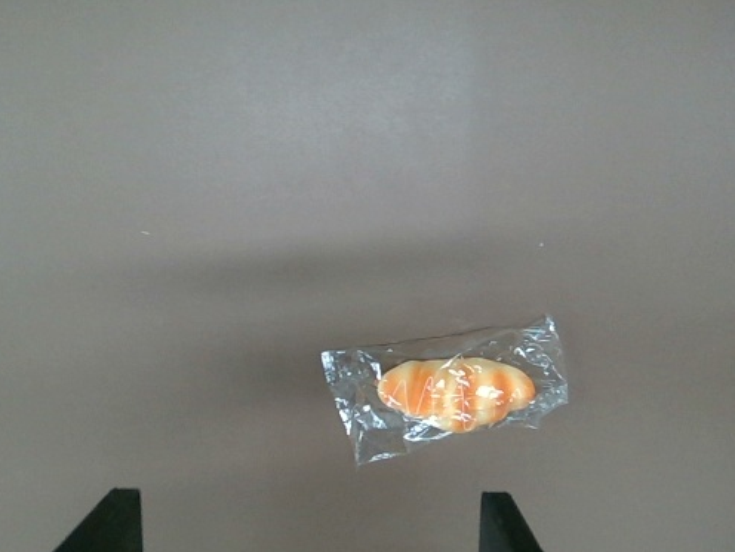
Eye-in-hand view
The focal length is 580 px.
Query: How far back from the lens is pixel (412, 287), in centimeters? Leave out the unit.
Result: 49.6
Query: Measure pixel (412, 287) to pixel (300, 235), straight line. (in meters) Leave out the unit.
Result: 0.106
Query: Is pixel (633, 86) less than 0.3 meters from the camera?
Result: no
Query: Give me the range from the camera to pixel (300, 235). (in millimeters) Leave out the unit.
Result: 483
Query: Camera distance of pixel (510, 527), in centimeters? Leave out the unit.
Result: 12.6
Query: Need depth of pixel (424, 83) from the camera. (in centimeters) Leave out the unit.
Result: 46.7
